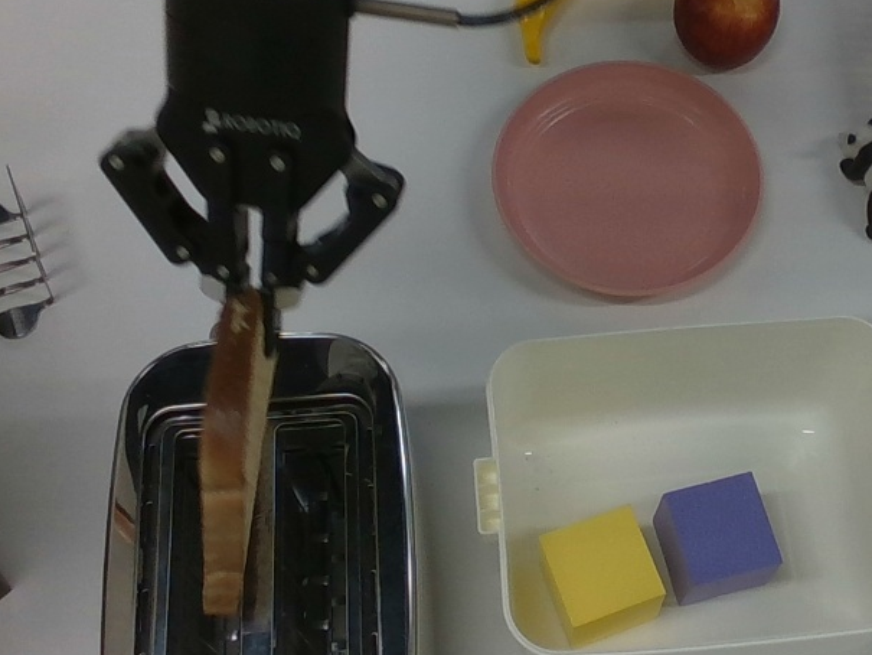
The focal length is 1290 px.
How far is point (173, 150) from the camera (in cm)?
55.1
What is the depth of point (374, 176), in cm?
56.0
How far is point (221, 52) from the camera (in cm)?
50.4
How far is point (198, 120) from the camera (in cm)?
54.4
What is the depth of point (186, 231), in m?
0.572
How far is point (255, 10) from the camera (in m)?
0.495
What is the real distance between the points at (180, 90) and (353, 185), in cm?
8.3
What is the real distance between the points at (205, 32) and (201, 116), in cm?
5.1
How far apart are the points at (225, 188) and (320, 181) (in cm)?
4.0
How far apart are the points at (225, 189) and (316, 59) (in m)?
0.075
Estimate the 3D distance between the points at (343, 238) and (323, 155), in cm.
3.9
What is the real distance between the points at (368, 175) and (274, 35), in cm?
8.1
